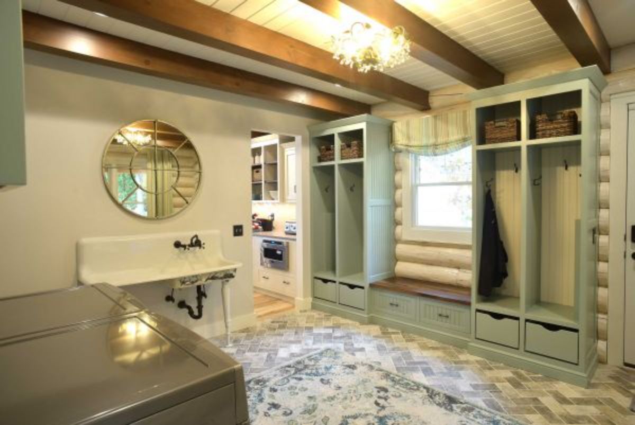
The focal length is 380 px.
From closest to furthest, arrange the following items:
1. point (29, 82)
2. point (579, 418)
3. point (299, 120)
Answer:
point (579, 418) < point (29, 82) < point (299, 120)

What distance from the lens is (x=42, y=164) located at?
276 cm

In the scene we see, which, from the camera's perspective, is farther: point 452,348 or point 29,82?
point 452,348

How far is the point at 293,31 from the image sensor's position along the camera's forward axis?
8.58 ft

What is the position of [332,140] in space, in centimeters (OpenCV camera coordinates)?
(18, -89, 469)

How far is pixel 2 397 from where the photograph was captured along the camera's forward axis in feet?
2.60

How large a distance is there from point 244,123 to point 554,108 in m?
2.84

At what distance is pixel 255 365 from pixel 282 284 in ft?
6.70

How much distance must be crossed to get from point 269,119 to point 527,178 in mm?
2566

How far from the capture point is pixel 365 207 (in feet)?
13.1

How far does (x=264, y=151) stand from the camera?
6.04 m

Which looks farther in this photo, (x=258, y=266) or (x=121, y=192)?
(x=258, y=266)

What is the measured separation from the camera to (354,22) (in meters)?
2.18

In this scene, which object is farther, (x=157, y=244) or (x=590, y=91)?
(x=157, y=244)

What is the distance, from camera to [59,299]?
5.23 ft

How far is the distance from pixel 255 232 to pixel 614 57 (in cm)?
465

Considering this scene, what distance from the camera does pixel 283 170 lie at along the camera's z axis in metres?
5.77

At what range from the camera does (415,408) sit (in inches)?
94.8

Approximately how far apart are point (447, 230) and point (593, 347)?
1.53 m

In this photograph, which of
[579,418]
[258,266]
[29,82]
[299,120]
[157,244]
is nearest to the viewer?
[579,418]

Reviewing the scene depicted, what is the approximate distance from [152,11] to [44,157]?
1.50 m

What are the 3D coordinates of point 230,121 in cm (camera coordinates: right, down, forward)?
(-87, -91, 377)

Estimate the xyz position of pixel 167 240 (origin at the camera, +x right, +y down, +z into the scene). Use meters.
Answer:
(-1.33, 0.25, 3.34)
